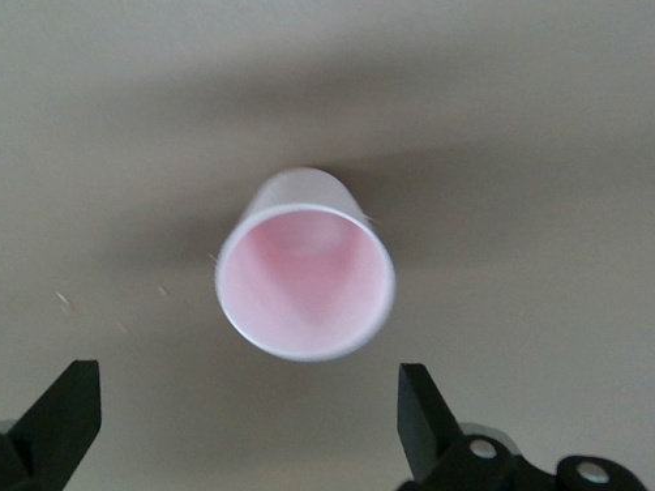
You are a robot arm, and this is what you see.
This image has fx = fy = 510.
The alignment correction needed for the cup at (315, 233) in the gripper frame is 1.1 in right and 0.8 in up.
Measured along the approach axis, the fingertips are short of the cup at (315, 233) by 5.4 in.
